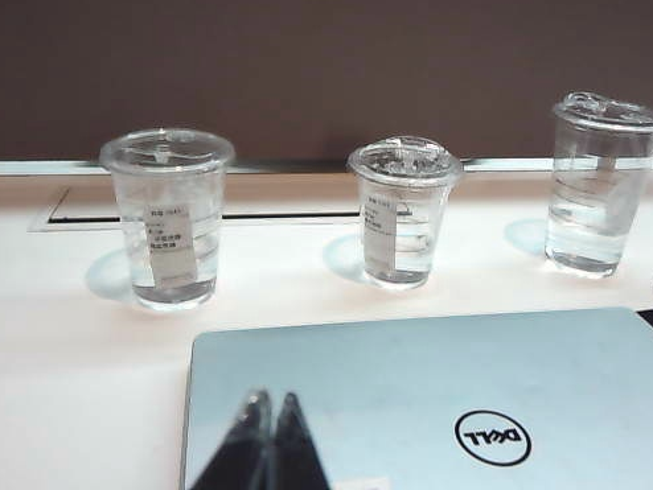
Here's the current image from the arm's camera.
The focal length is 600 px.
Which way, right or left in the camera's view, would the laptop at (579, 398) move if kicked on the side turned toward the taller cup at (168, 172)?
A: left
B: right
B
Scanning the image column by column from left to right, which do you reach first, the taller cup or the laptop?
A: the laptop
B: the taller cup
B
